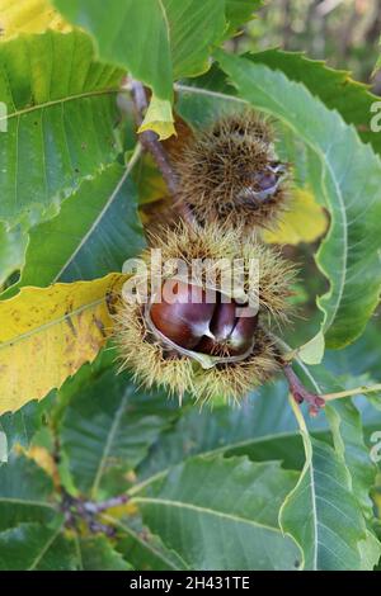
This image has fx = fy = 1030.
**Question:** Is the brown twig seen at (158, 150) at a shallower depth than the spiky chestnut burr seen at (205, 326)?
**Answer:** No.

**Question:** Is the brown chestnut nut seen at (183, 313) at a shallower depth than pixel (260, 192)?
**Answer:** Yes.

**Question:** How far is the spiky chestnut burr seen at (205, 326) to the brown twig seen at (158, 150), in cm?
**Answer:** Around 9.3 cm.

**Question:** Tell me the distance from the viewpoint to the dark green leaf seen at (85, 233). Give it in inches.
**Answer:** Around 16.4 in.

